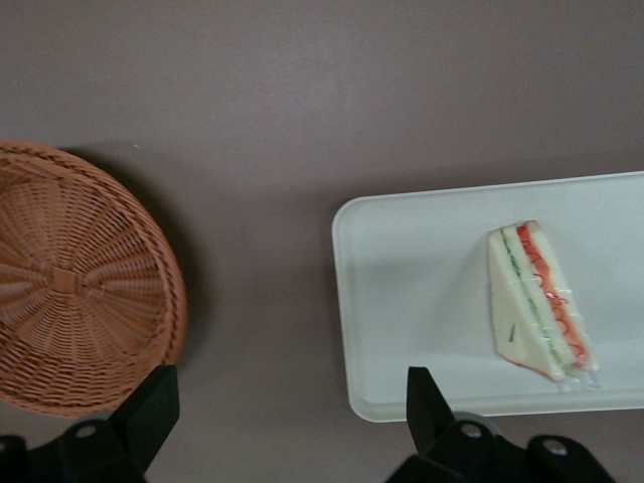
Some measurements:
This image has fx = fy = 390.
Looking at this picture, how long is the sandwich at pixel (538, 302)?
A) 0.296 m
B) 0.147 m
B
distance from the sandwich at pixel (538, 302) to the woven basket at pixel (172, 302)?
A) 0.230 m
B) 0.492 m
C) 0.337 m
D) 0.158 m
C
